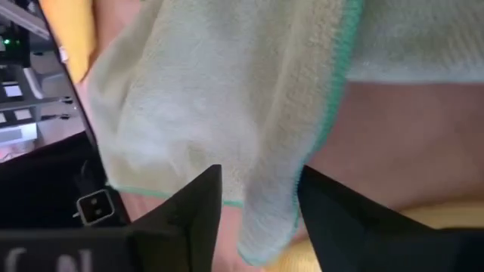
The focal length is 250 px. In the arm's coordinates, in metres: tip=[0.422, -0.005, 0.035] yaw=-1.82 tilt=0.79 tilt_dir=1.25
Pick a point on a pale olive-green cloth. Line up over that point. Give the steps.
Pale olive-green cloth: pixel (228, 106)
Going straight down, the gripper lands at: (278, 171)
Gap right in the picture ≈ -0.051 m
Gap up in the picture ≈ 0.021 m
Picture right, in the arm's axes = (cos(yaw), sin(yaw)) = (cos(-1.82), sin(-1.82)) = (-0.247, -0.969)
Picture up, in the arm's axes = (-sin(yaw), cos(yaw)) = (0.969, -0.247)
Move = gap right × picture right + gap up × picture up = -0.051 × (-0.247, -0.969) + 0.021 × (0.969, -0.247) = (0.033, 0.044) m
Target = tip + move = (0.422, -0.005) + (0.033, 0.044) = (0.455, 0.039) m
Distance to move = √(0.033² + 0.044²) = 0.055 m
Lined up to begin with (within 0.02 m)? 0.055 ≥ 0.02, so no
